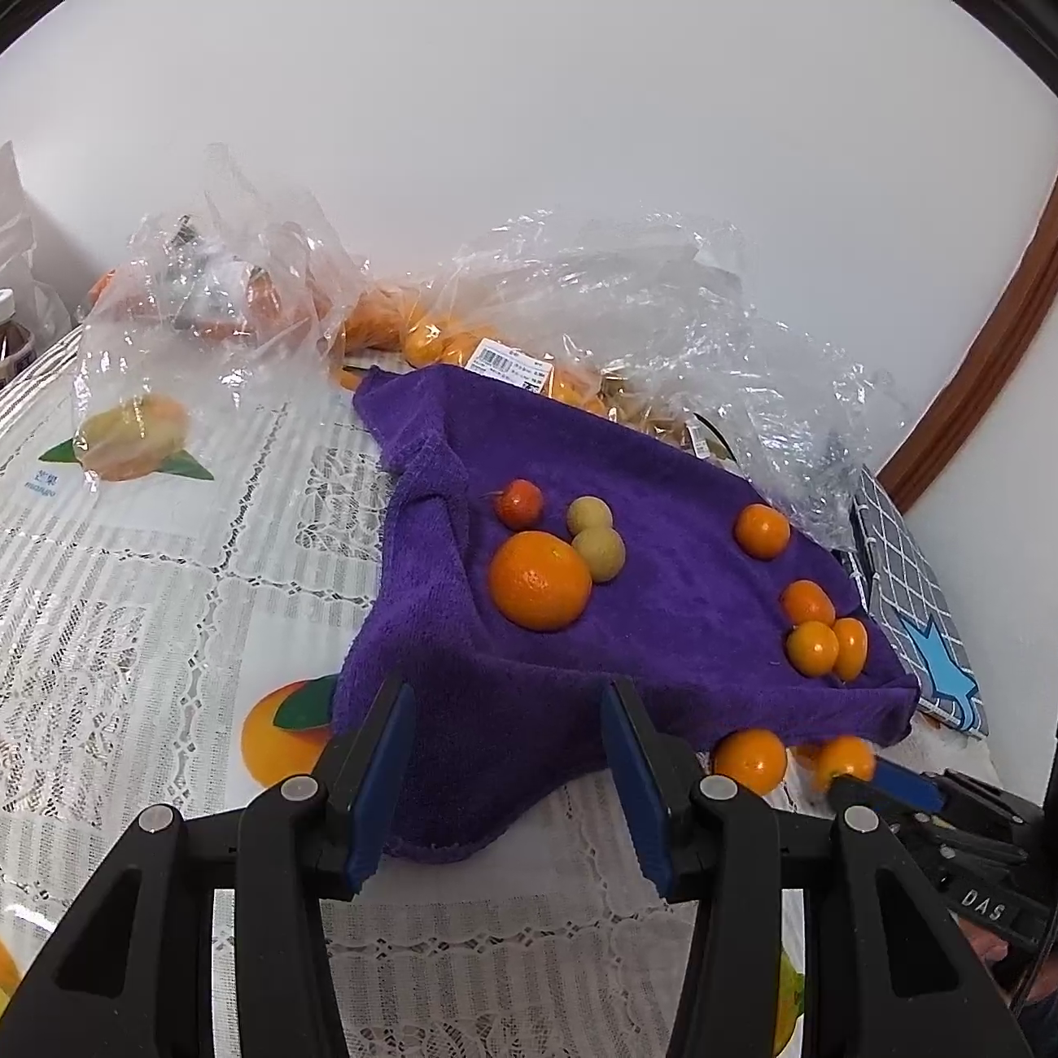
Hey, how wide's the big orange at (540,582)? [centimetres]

4.0 centimetres

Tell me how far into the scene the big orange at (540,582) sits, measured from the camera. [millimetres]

184 millimetres

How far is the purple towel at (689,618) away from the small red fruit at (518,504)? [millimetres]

110 millimetres

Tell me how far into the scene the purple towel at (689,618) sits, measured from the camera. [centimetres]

25.3 centimetres

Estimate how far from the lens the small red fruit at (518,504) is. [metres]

0.233 metres

